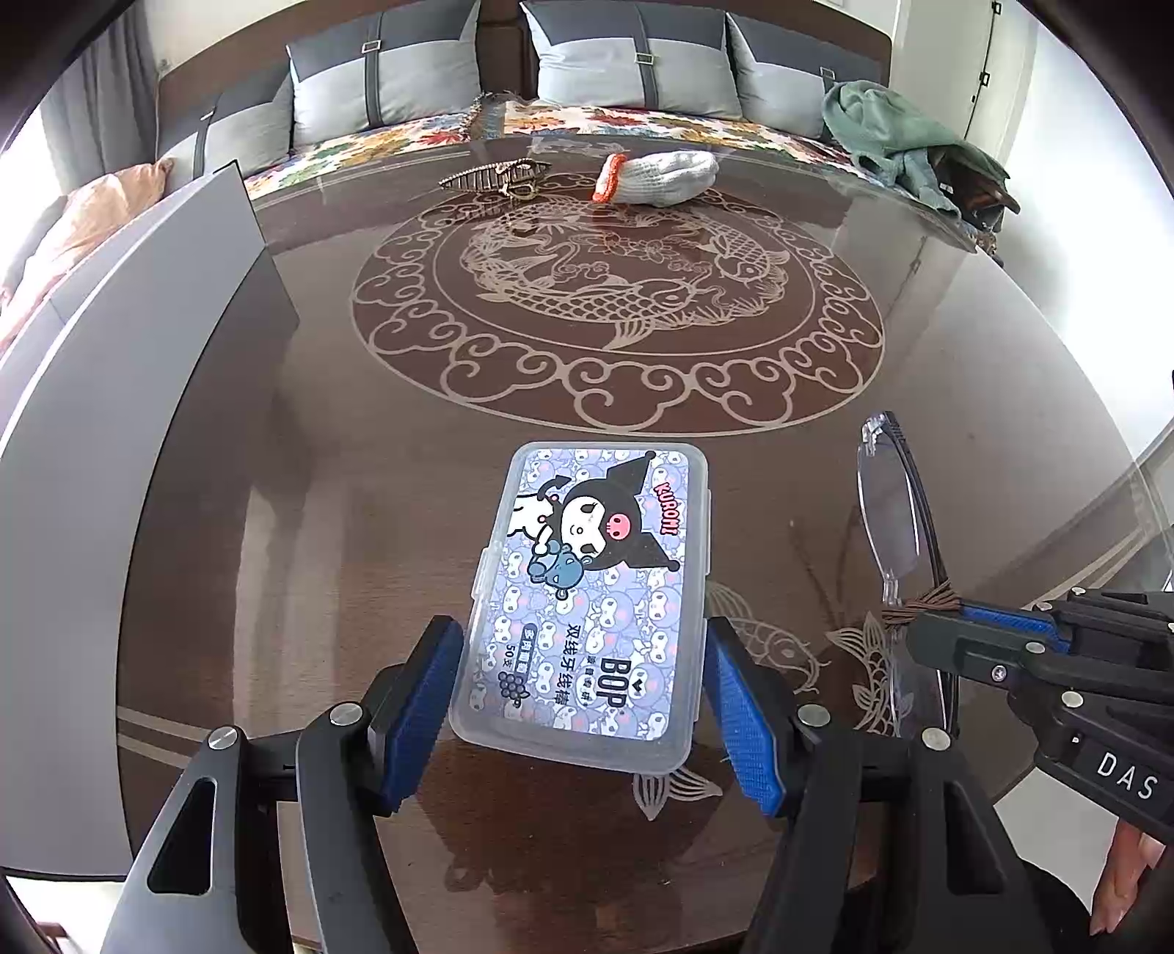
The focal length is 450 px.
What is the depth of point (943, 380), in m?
0.217
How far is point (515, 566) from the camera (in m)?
0.118
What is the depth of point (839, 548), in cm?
15.9
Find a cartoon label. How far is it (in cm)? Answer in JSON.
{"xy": [577, 643], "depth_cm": 10.5}
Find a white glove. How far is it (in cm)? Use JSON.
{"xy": [662, 177], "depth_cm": 27.0}
